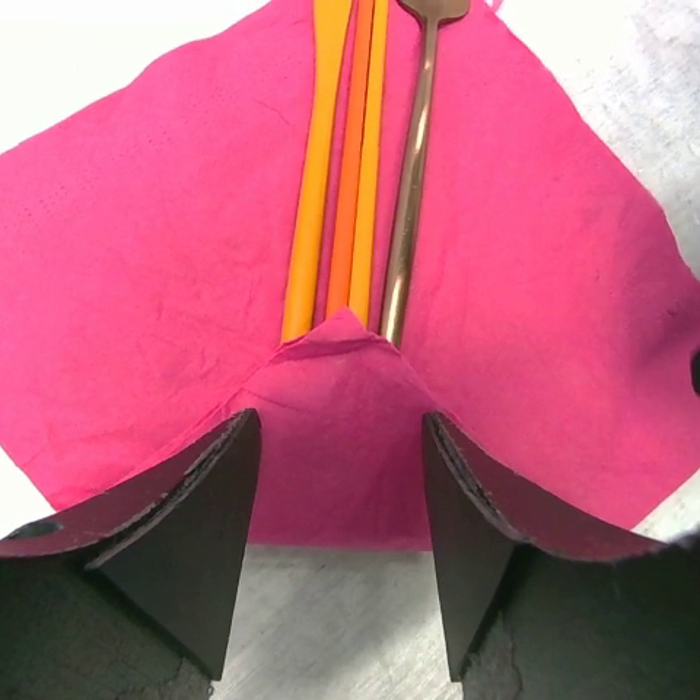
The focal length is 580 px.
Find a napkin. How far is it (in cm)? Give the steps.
Position in the image: (94, 280)
Edges: (49, 498), (618, 160)
Size in the image = √((618 - 49)² + (498 - 160)²) = 662 px
Real size ≈ 20.3 cm
Depth = focal length · real size / size in the image = 580 · 20.3 / 662 = 17.8 cm
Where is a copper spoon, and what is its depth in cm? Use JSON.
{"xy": [395, 298], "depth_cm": 17.0}
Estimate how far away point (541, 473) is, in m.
0.174
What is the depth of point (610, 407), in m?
0.179
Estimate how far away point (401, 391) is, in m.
0.160
